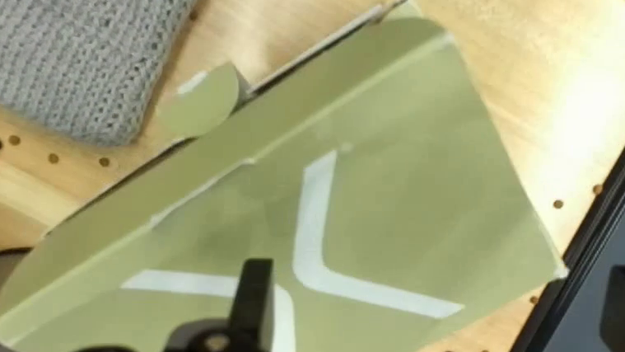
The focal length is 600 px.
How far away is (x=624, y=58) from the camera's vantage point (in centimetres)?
34.8

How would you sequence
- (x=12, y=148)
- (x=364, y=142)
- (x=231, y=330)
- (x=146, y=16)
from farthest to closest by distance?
1. (x=12, y=148)
2. (x=146, y=16)
3. (x=364, y=142)
4. (x=231, y=330)

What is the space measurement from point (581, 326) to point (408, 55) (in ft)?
0.961

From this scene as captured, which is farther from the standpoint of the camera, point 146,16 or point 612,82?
point 612,82

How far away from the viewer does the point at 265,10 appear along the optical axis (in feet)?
1.152

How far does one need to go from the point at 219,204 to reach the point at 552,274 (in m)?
0.120

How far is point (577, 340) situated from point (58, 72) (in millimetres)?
356

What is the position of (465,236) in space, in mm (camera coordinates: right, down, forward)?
(51, 20, 201)

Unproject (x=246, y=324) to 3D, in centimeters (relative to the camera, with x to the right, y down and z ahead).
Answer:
(-1.3, 3.0, 12.2)

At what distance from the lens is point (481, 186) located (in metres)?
0.192

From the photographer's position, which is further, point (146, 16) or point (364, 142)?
point (146, 16)

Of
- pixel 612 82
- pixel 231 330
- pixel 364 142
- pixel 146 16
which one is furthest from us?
pixel 612 82

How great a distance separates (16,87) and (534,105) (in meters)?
0.294

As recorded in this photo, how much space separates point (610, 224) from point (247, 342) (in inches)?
12.72

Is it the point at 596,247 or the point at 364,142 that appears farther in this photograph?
the point at 596,247

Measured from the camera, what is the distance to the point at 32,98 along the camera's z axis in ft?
1.123

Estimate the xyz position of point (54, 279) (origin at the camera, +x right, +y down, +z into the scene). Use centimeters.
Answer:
(-8.2, 3.3, 19.2)

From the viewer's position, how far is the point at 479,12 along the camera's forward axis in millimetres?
345

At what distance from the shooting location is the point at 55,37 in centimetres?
33.0

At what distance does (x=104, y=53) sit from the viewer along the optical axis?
0.329m

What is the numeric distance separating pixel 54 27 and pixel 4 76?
0.042 meters

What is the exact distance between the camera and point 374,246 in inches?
7.86

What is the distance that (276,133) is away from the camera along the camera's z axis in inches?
7.11
